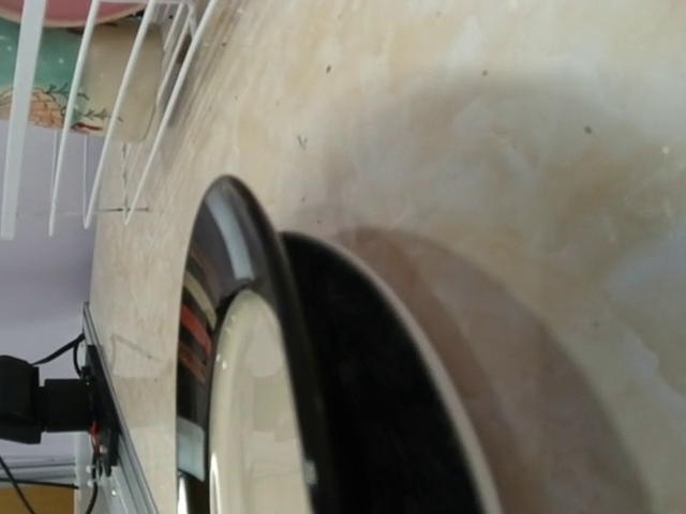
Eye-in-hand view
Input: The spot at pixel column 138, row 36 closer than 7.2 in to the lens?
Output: No
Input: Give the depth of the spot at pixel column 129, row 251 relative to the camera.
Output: ~20.0 in
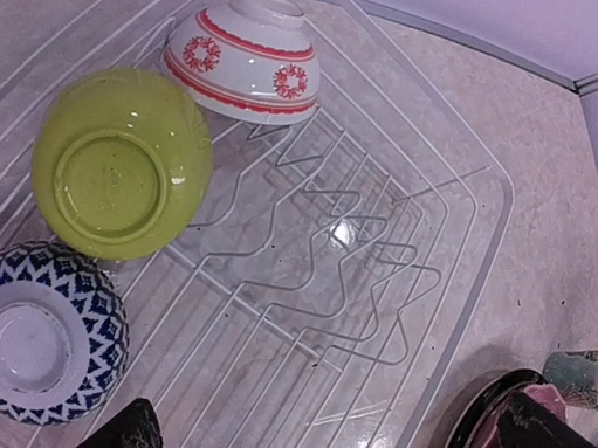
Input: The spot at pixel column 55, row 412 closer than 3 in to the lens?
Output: No
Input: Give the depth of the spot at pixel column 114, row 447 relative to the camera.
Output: ~2.9 in
